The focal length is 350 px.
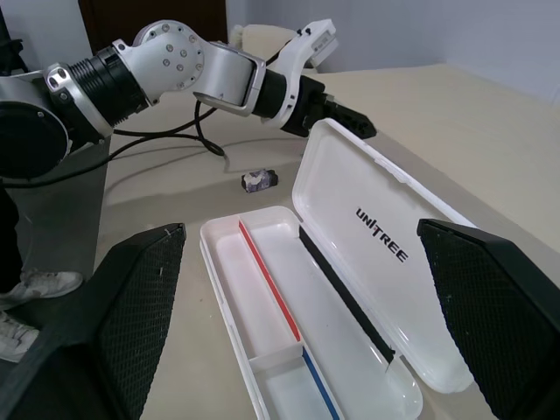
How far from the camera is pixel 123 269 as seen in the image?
2.62 inches

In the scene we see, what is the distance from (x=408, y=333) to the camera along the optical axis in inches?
8.71

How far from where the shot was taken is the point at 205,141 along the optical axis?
1.548 ft

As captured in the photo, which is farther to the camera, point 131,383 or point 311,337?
point 311,337

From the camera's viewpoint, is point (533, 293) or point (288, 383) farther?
point (288, 383)

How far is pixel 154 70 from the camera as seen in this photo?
11.68 inches

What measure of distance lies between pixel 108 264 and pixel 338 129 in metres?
0.24

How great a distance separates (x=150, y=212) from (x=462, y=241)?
32.7 cm

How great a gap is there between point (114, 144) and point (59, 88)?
198 mm

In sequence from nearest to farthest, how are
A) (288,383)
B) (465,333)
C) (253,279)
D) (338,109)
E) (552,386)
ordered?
(552,386) → (465,333) → (288,383) → (253,279) → (338,109)

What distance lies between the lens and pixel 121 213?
35.4cm

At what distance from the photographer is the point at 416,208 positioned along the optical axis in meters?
0.22

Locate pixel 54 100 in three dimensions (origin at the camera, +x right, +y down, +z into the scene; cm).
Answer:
(-18.0, -8.9, 27.6)

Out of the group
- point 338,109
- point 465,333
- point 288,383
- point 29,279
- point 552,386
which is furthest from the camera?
point 29,279

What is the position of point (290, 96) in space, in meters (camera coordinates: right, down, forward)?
(0.015, -0.117, 0.356)

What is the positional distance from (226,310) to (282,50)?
0.933 feet

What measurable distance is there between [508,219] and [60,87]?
17.64 inches

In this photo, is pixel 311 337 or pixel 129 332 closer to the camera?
pixel 129 332

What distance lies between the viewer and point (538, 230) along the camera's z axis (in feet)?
1.14

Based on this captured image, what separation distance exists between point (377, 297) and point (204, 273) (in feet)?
0.46

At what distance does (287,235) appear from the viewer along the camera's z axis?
12.61 inches

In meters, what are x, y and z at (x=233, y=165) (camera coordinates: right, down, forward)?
(-0.054, -0.056, 0.437)

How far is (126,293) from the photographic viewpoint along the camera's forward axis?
0.06 metres
